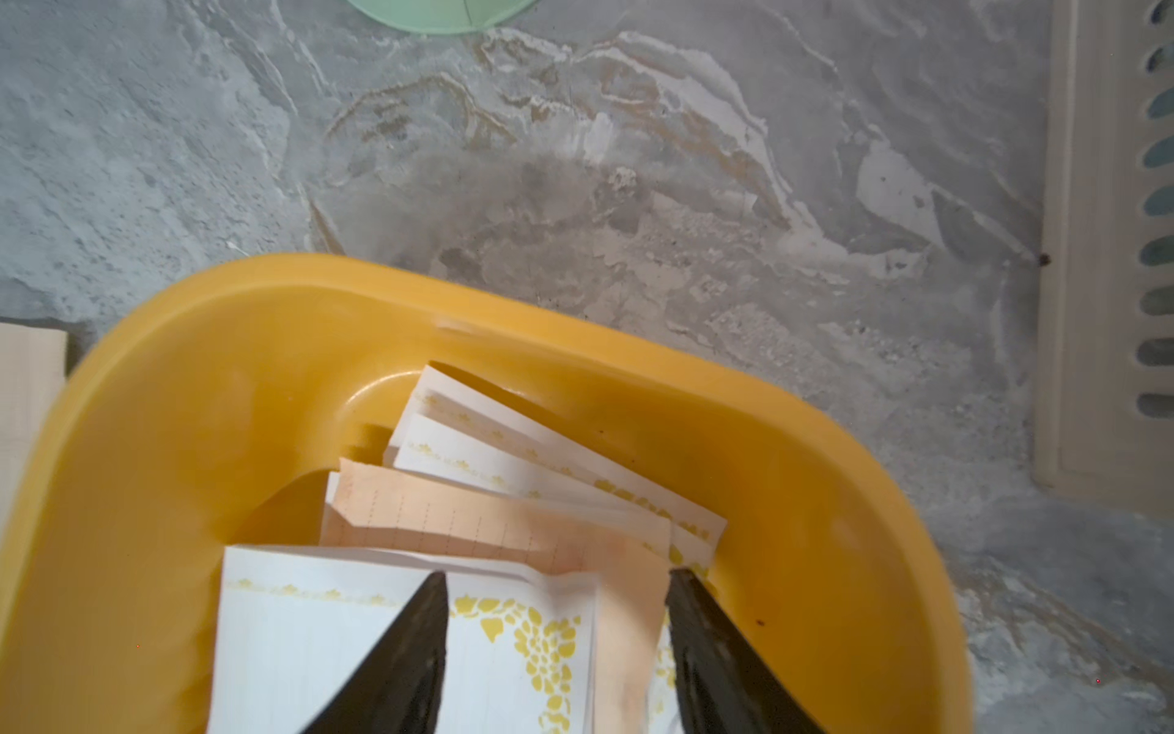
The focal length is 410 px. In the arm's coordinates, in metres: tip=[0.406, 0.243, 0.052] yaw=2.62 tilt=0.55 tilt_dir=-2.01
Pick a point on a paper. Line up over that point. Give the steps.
Paper: pixel (482, 527)
Spot straight below the gripper: (569, 562)
Gap right in the image: about -0.026 m
Gap up in the image: about 0.008 m
Image right, in the arm's axes = (cos(yaw), sin(yaw)) = (cos(2.62), sin(2.62)) = (-0.867, 0.498)
Image up, in the arm's axes = (-sin(yaw), cos(yaw)) = (-0.498, -0.867)
Move = gap right * image right + gap up * image up = -0.026 * (-0.867, 0.498) + 0.008 * (-0.498, -0.867) = (0.019, -0.020) m
Target = tip + move = (0.406, 0.243) + (0.019, -0.020) = (0.425, 0.223) m
Length of the move = sqrt(0.019^2 + (-0.020)^2) = 0.028 m
Already lined up (within 0.02 m)? 0.028 >= 0.02, so no
